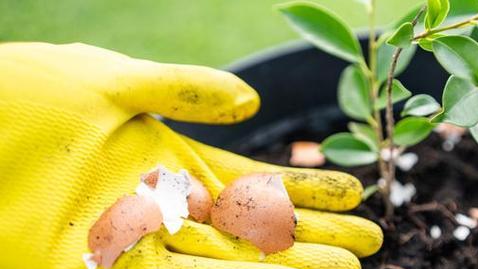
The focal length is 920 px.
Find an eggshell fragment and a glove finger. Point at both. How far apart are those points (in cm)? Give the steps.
Eggshell fragment: pixel (257, 212), depth ≈ 39.4 cm
Glove finger: pixel (295, 257), depth ≈ 40.2 cm
Difference in the image plane ≈ 2.6 cm
Depth difference = 40.2 - 39.4 = 0.8 cm
Straight-line distance = √(difference in the image plane² + depth difference²) = √(2.6² + 0.8²) = 2.7 cm
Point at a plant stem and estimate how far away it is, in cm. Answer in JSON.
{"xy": [390, 126], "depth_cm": 41.5}
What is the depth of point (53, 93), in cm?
38.2
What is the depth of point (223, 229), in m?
0.401
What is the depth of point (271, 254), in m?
0.402
